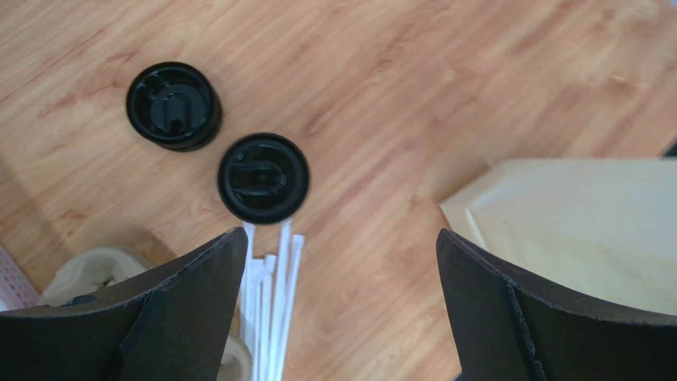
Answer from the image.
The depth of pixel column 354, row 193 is 43.3 cm.
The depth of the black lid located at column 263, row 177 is 31.9 cm.
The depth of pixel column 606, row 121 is 48.8 cm.
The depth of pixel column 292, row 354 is 41.4 cm.
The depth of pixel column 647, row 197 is 24.4 cm.
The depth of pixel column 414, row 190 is 44.4 cm.
